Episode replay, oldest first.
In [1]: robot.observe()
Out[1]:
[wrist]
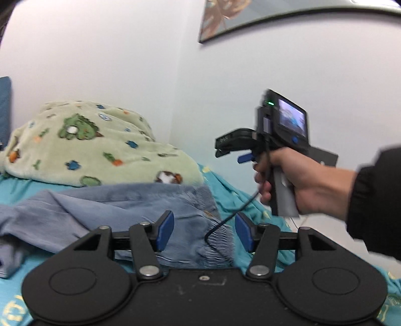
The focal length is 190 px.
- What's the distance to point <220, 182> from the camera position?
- approximately 782mm
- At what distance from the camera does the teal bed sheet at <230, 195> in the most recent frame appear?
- approximately 632mm
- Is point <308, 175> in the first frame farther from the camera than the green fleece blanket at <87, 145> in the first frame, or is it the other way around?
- the green fleece blanket at <87, 145> in the first frame
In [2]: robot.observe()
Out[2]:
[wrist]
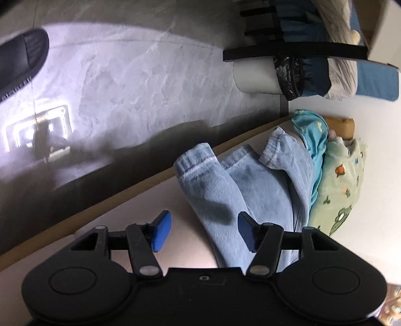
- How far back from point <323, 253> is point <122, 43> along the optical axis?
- approximately 288mm
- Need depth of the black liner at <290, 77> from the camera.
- approximately 570mm
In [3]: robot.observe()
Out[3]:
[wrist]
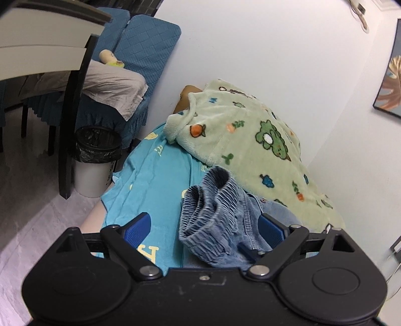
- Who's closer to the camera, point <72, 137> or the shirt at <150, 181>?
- the shirt at <150, 181>
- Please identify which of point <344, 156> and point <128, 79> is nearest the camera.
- point <128, 79>
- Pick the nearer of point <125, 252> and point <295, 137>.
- point <125, 252>
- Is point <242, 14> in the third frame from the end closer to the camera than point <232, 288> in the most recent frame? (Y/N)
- N
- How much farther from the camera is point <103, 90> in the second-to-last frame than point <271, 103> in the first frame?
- 125mm
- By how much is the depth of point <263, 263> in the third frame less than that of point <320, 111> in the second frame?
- 940mm
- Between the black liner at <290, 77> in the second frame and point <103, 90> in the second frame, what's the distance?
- approximately 607mm
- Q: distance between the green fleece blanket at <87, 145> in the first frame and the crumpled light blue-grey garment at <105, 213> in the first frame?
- approximately 353mm
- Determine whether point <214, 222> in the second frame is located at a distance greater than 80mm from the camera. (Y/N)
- Y
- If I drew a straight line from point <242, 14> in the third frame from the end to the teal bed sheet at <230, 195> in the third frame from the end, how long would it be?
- approximately 804mm
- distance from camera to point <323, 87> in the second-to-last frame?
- approximately 605mm
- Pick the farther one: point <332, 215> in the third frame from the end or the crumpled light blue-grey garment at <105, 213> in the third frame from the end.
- the crumpled light blue-grey garment at <105, 213> in the third frame from the end
